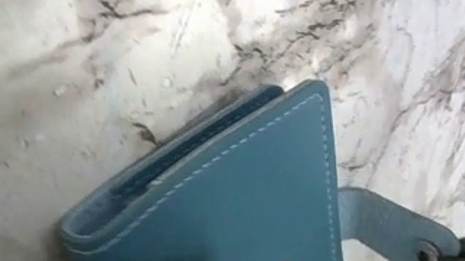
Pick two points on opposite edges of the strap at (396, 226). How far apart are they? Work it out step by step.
Real size ≈ 1.6 cm
Opposite edges: (383, 255), (405, 208)
Size in the image = sqrt((405 - 383)^2 + (255 - 208)^2) = 52 px
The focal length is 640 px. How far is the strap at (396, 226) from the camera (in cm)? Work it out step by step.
Distance = focal length * real size / size in the image = 640 * 1.6 / 52 = 19.7 cm
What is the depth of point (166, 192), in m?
0.14
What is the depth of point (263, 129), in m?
0.15
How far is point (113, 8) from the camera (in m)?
0.13
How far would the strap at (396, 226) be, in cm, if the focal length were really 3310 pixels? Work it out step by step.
Distance = focal length * real size / size in the image = 3310 * 1.6 / 52 = 101.8 cm
